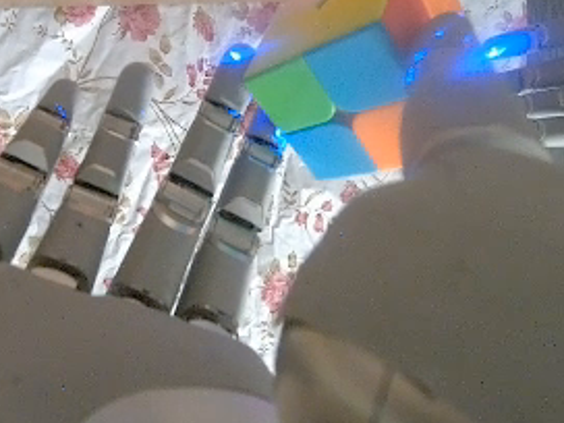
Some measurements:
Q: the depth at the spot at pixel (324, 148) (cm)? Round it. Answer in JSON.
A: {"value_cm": 16}
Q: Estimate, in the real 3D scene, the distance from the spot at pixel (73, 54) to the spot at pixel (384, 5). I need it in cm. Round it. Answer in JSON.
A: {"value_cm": 52}
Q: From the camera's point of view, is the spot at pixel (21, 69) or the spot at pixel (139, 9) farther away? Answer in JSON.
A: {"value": "spot at pixel (139, 9)"}
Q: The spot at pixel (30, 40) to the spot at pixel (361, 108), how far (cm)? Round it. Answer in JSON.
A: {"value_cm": 52}
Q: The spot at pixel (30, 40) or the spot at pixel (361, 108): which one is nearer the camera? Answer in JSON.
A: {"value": "spot at pixel (361, 108)"}
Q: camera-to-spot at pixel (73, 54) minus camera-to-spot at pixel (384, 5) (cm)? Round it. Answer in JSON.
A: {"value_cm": 42}
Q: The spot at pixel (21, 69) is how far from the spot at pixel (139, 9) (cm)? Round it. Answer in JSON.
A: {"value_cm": 18}
